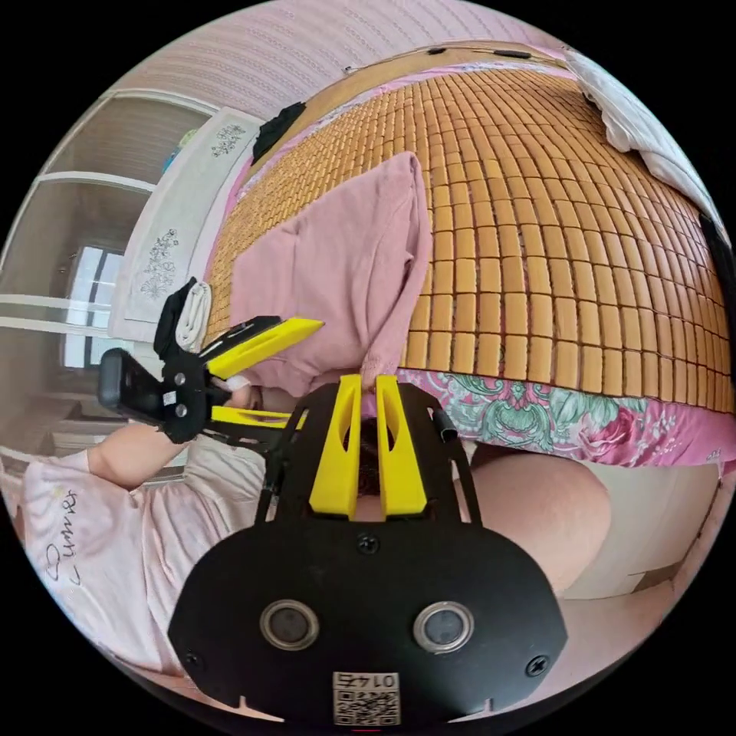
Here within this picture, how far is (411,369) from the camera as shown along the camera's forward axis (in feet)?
0.668

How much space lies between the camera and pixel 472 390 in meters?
0.173

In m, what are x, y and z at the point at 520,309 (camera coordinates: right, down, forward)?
(0.123, -0.053, 0.146)

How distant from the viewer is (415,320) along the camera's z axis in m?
0.201

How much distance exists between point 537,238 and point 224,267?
2.814ft

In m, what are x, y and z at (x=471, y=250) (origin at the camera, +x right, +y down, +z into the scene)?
(0.095, -0.116, 0.169)

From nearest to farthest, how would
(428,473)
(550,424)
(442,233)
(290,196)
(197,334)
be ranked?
(428,473) → (550,424) → (442,233) → (290,196) → (197,334)

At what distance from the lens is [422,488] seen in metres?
0.062

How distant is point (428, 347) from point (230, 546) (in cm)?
19.3

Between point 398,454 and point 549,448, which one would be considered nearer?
point 398,454

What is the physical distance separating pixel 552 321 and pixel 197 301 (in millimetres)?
887

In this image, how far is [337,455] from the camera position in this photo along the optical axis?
0.073 meters

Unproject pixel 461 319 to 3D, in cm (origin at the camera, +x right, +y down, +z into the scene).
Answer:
(8.1, -4.8, 17.5)

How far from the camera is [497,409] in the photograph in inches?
6.42

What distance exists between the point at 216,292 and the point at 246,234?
24.0 cm

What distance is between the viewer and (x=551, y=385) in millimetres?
133

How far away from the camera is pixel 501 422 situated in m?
0.163

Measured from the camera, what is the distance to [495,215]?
15.4cm

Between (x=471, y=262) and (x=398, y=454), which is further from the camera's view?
(x=471, y=262)

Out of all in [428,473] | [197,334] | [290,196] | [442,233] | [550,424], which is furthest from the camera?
[197,334]

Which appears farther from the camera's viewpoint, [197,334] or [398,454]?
[197,334]

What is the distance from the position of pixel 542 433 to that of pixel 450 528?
158mm

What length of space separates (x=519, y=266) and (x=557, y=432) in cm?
14.4
